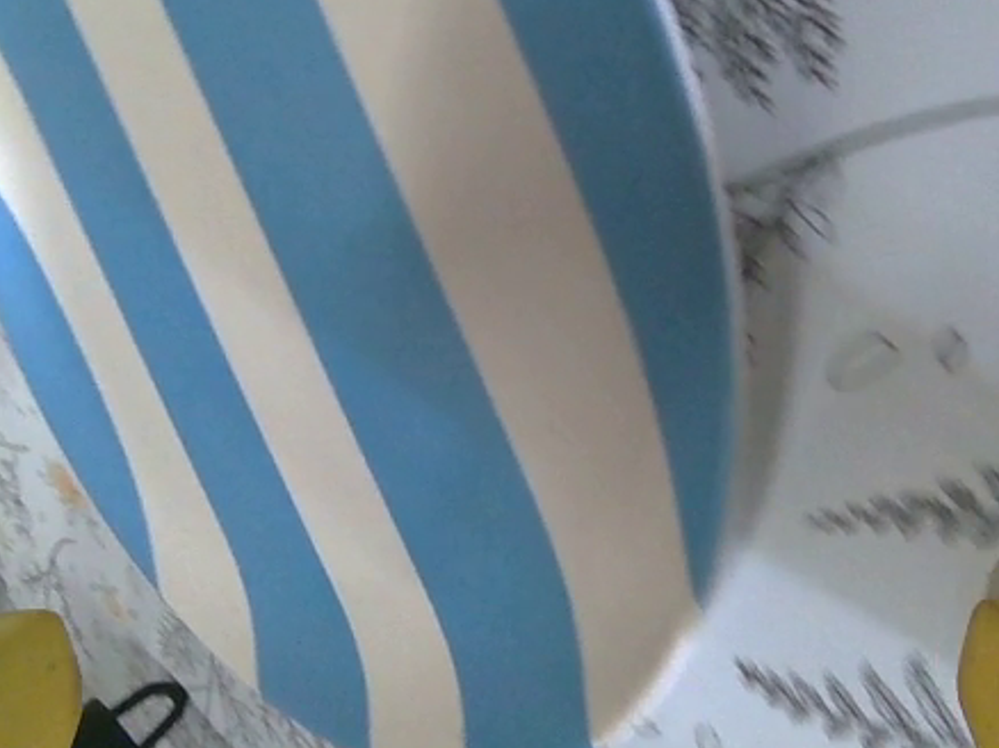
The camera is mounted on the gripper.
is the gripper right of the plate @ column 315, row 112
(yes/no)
yes
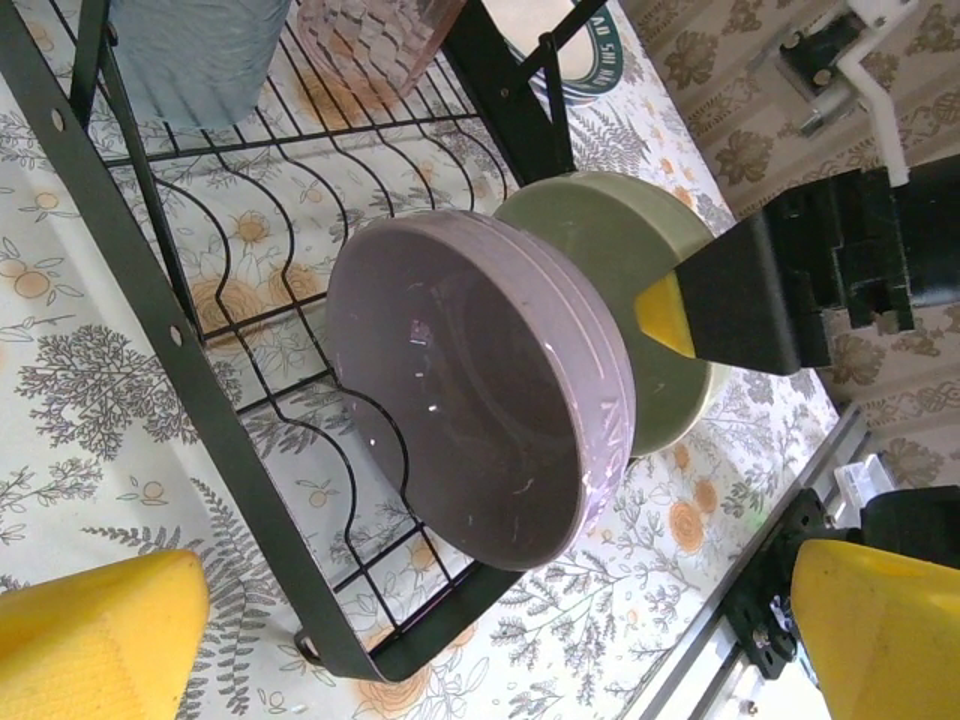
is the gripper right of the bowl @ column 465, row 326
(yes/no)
yes
